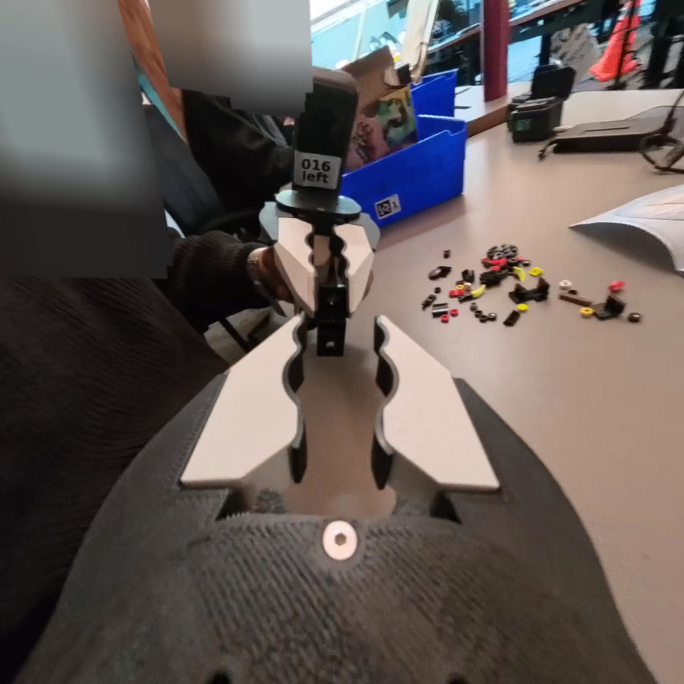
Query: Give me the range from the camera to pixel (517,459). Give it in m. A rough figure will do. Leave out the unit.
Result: 0.07
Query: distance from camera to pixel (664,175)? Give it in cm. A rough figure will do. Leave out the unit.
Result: 34
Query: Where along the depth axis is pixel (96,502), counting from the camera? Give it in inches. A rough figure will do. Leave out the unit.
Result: 7
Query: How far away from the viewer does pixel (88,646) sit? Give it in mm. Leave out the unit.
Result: 39
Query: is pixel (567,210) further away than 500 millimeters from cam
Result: nope
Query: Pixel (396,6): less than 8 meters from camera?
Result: yep
